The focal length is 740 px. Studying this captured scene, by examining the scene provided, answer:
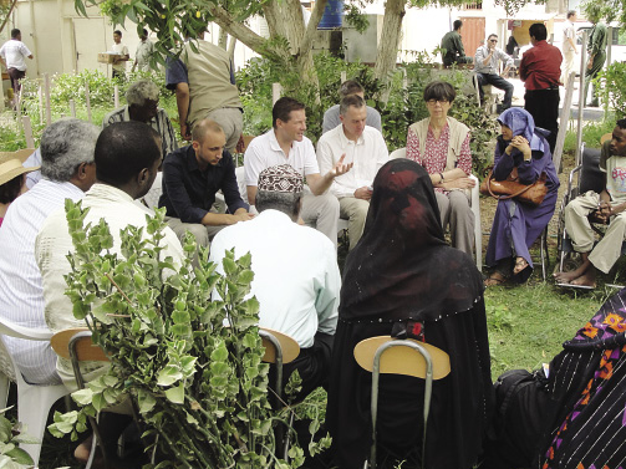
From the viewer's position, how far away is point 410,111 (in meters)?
8.39

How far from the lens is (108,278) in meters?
2.32

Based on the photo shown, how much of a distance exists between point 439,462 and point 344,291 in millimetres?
751

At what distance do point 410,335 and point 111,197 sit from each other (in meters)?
1.38

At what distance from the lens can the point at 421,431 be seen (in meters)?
2.89

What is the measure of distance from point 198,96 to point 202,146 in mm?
1941

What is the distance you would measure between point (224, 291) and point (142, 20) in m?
2.12

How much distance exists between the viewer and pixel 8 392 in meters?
3.68

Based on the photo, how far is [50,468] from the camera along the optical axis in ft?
11.3

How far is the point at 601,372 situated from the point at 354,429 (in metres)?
0.98

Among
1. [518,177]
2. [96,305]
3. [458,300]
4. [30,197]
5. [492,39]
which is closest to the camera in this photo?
[96,305]

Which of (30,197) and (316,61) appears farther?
(316,61)

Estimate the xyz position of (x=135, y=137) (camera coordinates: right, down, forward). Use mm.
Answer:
(-764, -419, 3246)

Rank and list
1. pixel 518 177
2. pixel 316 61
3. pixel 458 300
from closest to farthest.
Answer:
pixel 458 300 → pixel 518 177 → pixel 316 61

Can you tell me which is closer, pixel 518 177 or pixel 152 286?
pixel 152 286

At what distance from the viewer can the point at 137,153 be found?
323 centimetres

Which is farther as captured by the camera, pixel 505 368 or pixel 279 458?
pixel 505 368

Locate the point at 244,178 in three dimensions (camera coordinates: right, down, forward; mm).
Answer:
(-531, -439, 5836)

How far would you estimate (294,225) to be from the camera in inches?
129

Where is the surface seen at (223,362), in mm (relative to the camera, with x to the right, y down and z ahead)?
(-274, 395, 2316)

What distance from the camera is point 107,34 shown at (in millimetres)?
20080

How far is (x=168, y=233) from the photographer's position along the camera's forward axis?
3.02m

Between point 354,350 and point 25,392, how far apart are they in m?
1.49
